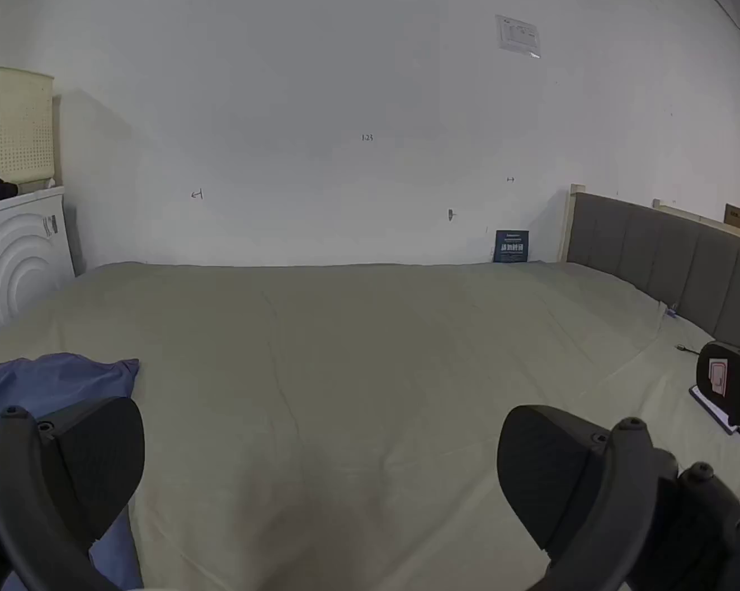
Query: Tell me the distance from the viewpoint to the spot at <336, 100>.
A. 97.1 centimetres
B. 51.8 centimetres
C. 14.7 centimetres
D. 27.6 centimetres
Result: A
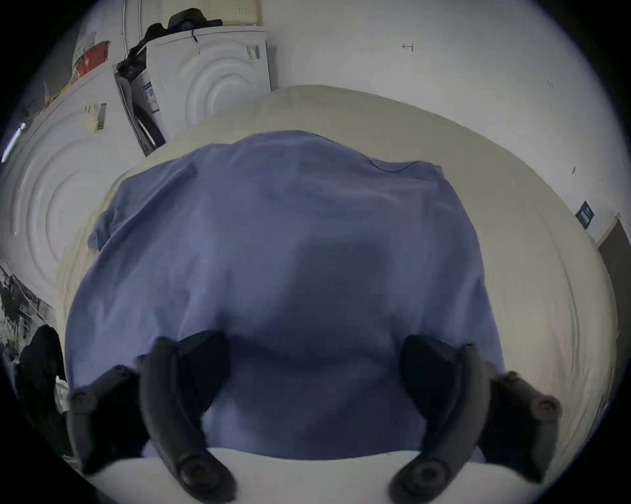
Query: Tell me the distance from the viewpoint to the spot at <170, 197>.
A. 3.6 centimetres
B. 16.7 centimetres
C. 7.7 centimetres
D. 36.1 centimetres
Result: B
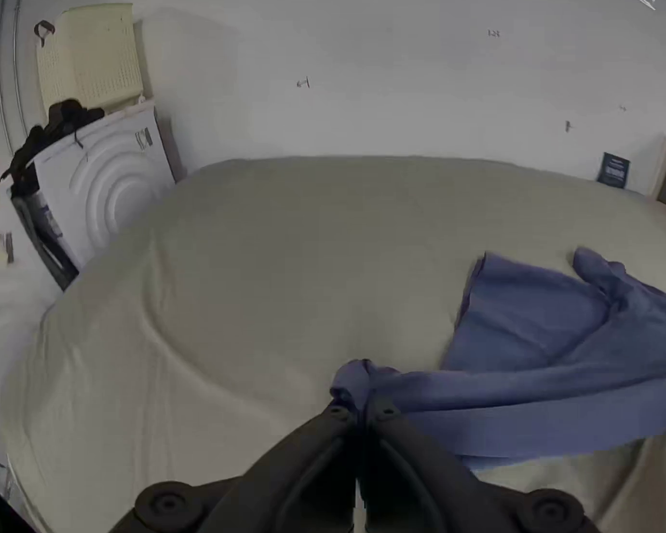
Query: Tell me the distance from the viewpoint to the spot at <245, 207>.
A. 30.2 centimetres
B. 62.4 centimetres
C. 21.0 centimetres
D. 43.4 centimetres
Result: B
